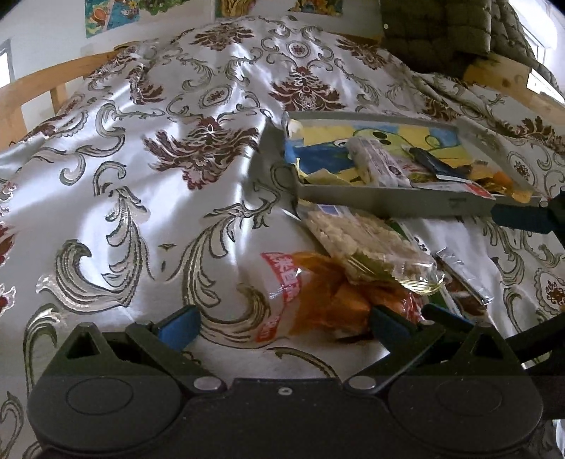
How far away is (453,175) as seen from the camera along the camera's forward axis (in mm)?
247

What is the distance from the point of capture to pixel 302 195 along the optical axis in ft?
0.753

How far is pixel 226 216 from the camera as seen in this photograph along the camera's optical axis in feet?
0.646

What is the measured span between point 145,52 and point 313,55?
0.556 meters

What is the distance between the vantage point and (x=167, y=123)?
0.343m

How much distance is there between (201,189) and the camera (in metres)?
0.227

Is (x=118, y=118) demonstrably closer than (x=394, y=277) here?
No

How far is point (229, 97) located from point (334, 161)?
0.765ft

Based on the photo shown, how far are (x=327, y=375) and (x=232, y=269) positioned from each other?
92 mm

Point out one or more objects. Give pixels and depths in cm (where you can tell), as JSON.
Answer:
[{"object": "tray", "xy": [399, 205], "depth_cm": 24.2}, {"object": "silver sachet", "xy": [463, 272], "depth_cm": 20.6}, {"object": "orange bag", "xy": [318, 297], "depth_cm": 15.2}, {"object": "clear rice-puff pack", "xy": [364, 244]}]

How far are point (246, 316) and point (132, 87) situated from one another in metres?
0.435

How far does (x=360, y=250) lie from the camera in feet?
0.497

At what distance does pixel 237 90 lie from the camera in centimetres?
43.3

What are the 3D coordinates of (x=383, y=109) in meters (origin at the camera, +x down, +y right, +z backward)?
(-0.307, 0.222, -0.517)

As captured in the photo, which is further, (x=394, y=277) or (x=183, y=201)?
(x=183, y=201)

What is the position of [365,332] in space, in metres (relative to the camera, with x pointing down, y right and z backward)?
(0.055, 0.049, -0.151)

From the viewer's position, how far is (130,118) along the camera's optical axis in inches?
12.08

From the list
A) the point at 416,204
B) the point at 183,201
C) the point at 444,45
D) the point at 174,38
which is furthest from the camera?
the point at 174,38
